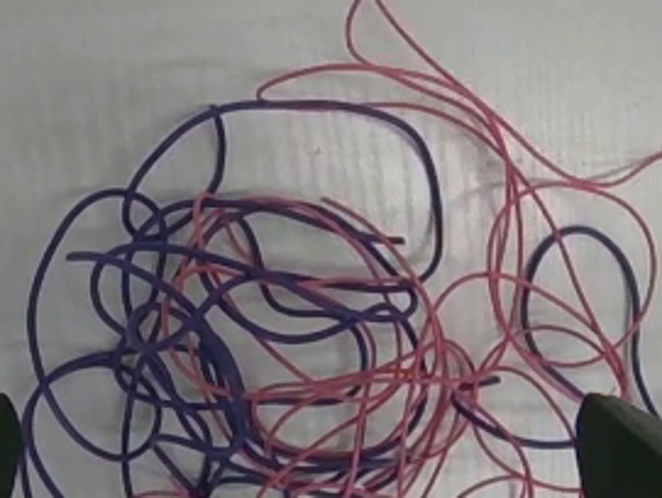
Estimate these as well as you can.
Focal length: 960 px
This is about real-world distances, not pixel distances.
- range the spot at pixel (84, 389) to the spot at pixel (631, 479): 15 cm.
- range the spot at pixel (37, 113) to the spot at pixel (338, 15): 8 cm.
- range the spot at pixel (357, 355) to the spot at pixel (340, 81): 7 cm.
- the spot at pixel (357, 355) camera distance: 25 cm.
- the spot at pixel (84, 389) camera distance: 24 cm.
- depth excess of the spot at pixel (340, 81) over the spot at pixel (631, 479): 12 cm.
